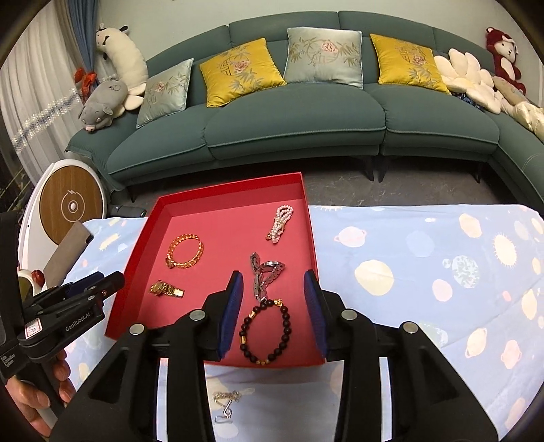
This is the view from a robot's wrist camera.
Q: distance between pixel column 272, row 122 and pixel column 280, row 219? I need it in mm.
543 millimetres

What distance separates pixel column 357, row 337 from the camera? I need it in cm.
6.3 centimetres

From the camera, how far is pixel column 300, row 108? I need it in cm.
69.0 centimetres

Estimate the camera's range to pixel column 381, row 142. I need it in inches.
27.6 inches

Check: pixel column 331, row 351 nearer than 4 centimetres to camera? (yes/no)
no

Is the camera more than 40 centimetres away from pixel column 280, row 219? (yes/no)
no

